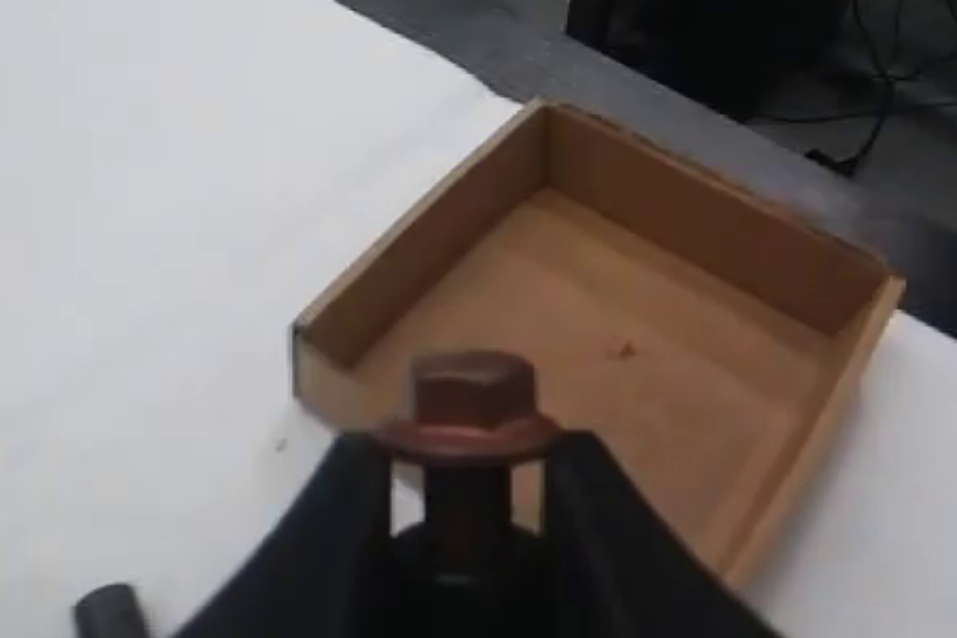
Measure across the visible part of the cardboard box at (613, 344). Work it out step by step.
Actual size ≈ 15.6 cm
Opposite edges: (388, 234), (823, 448)
Size in the image = √((823 − 388)² + (448 − 234)²) = 485 px
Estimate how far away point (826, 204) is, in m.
0.460
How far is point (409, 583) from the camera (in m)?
0.106
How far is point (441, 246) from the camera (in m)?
0.393
